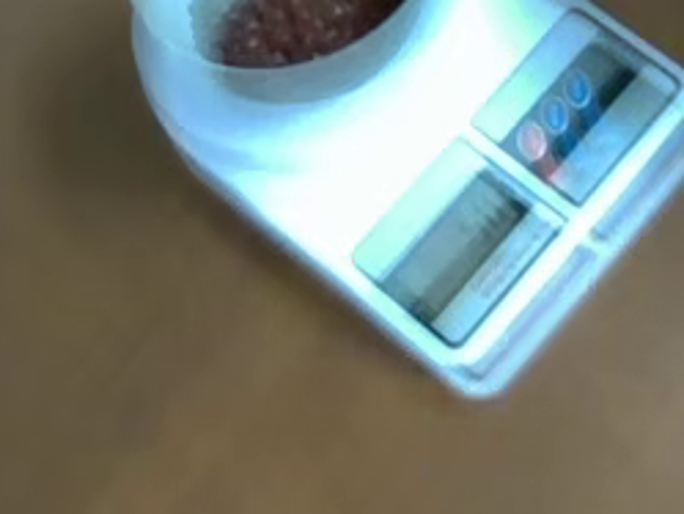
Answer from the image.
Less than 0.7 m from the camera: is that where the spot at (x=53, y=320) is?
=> Yes
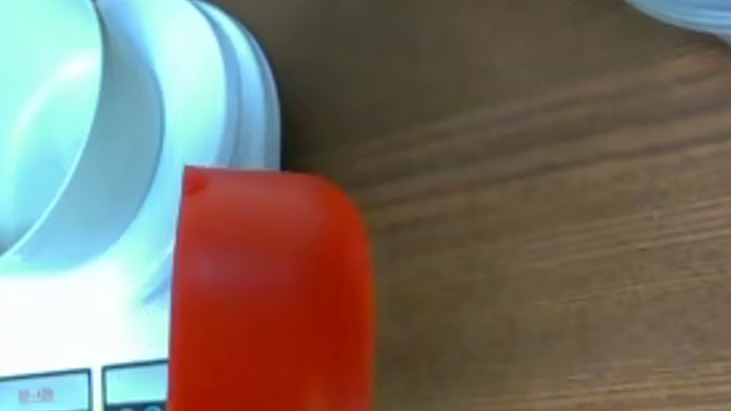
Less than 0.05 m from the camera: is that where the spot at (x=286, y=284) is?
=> No
